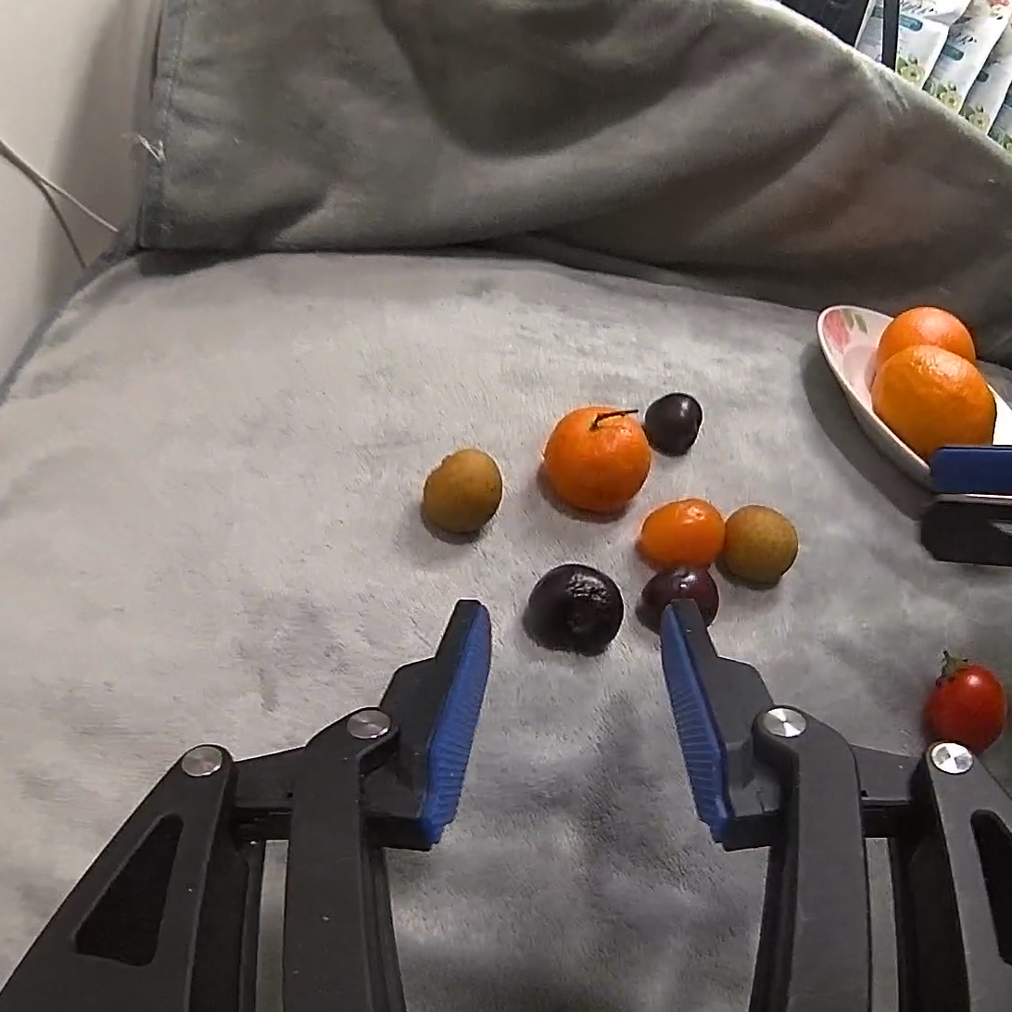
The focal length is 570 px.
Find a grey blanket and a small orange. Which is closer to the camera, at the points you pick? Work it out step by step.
Grey blanket: pixel (178, 533), depth ≈ 14.6 cm
Small orange: pixel (682, 533), depth ≈ 18.3 cm
Compare the depths: 14.6 < 18.3
Closer to the camera: grey blanket
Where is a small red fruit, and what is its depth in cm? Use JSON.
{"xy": [966, 704], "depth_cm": 14.8}
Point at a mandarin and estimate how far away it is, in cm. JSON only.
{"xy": [929, 395], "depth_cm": 22.6}
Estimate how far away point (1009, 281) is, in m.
0.389
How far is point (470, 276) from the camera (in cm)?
28.5
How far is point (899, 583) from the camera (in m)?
0.212
